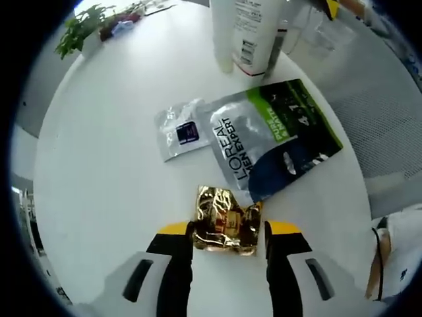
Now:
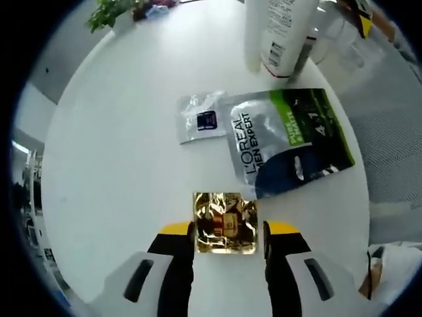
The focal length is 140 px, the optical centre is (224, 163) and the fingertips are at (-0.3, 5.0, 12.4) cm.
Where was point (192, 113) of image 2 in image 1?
[171, 127]
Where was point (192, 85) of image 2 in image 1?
[167, 97]
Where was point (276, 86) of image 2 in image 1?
[252, 85]
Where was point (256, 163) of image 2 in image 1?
[246, 167]
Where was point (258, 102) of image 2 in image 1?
[236, 104]
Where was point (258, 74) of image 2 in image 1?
[232, 75]
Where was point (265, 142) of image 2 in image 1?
[250, 143]
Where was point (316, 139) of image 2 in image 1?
[301, 130]
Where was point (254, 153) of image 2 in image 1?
[242, 157]
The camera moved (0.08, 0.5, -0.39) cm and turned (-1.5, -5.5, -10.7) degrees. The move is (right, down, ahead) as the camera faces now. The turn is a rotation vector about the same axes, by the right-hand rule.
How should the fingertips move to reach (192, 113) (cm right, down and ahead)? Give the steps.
In image 1: (171, 127)
Lens distortion: small
With the camera's turn undone = (171, 127) rotated by (1.5, 5.5, 10.7) degrees = (193, 116)
Disparity in y = 116 - 113 = 3 px, too small to triangulate
Depth by eye ≈ 15.3 cm
Right of the camera ≈ -3.7 cm
Down from the camera ≈ -5.7 cm
Offset = (right, down, depth) - fingertips = (-3.7, -5.7, 15.3) - (-0.3, 5.0, 12.4) = (-3.4, -10.7, 2.9) cm
Would closing now pinch that exact spot? no
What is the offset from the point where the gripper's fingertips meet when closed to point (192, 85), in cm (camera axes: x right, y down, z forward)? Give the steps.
In image 1: (167, 97)
Lens distortion: too large to triangulate
Depth by eye ≈ 16.3 cm
Right of the camera ≈ -4.2 cm
Down from the camera ≈ -10.3 cm
Offset = (right, down, depth) - fingertips = (-4.2, -10.3, 16.3) - (-0.3, 5.0, 12.4) = (-3.9, -15.3, 3.9) cm
Would closing now pinch that exact spot? no
